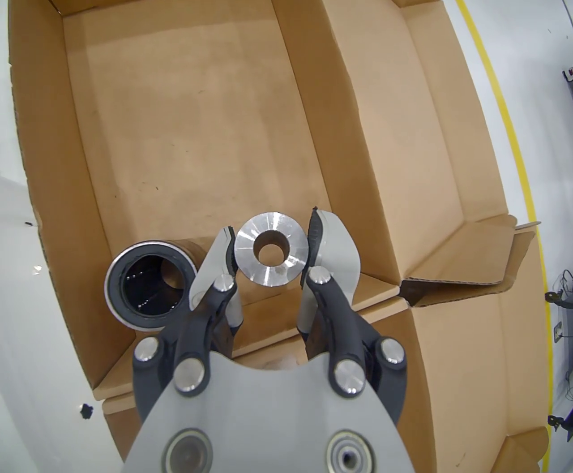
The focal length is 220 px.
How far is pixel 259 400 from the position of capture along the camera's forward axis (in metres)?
0.05

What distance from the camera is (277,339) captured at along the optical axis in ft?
0.45

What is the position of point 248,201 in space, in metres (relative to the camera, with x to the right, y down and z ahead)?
(-0.028, -0.025, 0.198)

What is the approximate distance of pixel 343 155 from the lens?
0.17 meters

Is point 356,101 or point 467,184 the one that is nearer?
point 356,101

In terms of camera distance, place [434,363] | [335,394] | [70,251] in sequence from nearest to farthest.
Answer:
[335,394], [70,251], [434,363]

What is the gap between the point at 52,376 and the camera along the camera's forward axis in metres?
0.17

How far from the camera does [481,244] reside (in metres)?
0.19

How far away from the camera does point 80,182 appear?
0.16m

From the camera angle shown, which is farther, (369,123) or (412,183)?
(412,183)

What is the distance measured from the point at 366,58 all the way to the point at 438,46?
20.3 cm

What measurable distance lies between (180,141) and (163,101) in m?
0.04

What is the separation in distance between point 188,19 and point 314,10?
0.401 ft

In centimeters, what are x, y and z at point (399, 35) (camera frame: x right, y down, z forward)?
(14.4, -22.8, 23.1)

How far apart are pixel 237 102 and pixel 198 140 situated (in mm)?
52

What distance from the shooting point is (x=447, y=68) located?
260 millimetres

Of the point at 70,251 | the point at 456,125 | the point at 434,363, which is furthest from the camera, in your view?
the point at 456,125

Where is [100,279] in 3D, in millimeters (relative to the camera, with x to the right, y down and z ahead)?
(-132, 38, 155)

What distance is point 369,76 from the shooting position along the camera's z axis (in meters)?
0.16

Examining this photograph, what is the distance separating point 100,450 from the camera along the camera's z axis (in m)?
0.17

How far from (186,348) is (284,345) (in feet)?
0.29

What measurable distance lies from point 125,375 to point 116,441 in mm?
40

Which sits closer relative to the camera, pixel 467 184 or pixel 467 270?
pixel 467 270
